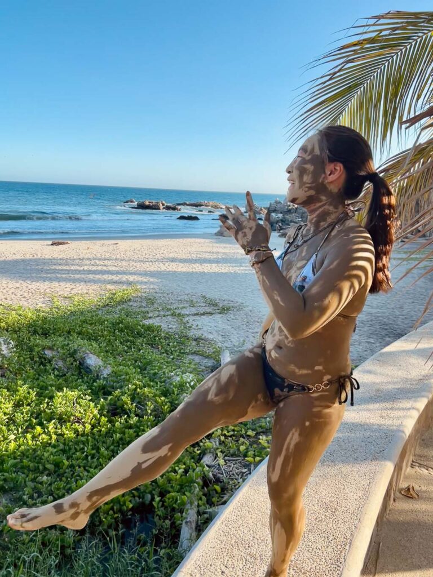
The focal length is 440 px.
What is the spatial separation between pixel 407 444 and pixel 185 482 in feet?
5.36

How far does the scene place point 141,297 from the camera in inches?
377

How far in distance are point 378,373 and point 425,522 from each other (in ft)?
5.49

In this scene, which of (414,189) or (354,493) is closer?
(354,493)

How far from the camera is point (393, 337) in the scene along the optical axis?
7.24 m

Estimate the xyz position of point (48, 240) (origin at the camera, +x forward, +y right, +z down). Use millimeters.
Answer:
(21656, -8302, -2358)

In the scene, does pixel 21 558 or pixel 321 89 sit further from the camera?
pixel 321 89

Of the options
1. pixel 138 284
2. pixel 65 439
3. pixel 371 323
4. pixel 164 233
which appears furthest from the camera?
pixel 164 233

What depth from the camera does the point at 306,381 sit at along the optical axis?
1.59 meters

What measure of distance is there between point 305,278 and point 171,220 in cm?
4244

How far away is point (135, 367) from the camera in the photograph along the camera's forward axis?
17.6ft

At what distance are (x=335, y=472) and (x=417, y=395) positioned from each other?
1407 mm

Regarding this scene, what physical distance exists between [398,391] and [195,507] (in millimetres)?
1979

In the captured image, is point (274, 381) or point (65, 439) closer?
point (274, 381)

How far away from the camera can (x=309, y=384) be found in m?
1.59

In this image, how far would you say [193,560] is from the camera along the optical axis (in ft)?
6.49

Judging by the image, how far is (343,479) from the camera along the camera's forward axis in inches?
101

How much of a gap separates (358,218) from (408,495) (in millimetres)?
2059

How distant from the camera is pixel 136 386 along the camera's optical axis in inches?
182

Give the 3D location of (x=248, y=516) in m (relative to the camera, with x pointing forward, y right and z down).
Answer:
(2.27, 0.17, 1.19)

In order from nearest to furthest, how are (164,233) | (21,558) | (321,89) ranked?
(21,558) → (321,89) → (164,233)

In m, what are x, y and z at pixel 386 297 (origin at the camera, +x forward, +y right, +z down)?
(10.46, 4.06, 0.21)

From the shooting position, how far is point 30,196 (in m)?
69.2
